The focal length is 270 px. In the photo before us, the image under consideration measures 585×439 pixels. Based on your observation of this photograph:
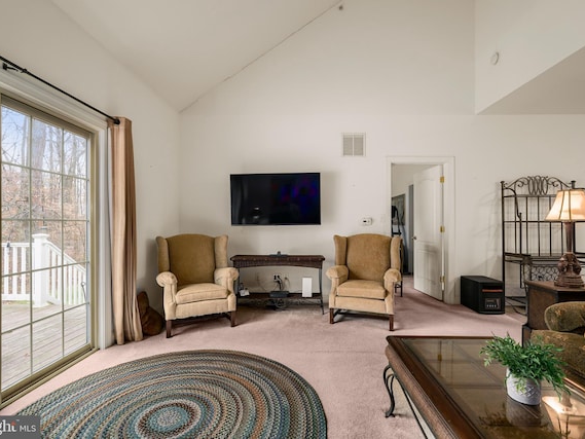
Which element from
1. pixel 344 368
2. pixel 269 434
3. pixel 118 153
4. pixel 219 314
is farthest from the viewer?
pixel 219 314

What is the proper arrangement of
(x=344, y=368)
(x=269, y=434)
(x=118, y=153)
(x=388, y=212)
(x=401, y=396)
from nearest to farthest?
(x=269, y=434), (x=401, y=396), (x=344, y=368), (x=118, y=153), (x=388, y=212)

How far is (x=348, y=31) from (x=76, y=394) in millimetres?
4713

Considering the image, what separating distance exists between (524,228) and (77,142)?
17.4ft

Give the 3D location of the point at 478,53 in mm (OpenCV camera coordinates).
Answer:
(2535, -2252, 3628)

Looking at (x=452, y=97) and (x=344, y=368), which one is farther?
(x=452, y=97)

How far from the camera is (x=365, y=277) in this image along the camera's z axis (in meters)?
3.35

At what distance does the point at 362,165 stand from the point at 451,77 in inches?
66.9

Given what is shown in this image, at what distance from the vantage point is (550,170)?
3710 millimetres

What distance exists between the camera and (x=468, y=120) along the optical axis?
3783 mm

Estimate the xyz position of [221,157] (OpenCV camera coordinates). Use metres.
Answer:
(-1.02, -0.89, 3.93)

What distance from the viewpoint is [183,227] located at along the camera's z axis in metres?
3.94

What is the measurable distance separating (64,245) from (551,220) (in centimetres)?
403

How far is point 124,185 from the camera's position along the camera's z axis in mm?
2505

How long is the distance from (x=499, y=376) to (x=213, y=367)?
5.99 ft

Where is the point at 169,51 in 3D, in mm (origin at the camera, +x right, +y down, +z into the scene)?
(-1255, -1710, 2792)

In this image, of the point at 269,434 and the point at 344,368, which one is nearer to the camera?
the point at 269,434

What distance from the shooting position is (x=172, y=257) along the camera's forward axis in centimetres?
319

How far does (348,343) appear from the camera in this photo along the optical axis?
2.49 metres

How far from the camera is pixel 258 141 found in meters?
3.91

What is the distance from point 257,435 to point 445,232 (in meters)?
3.53

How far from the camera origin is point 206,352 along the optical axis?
2.33 meters

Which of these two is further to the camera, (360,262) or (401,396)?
(360,262)
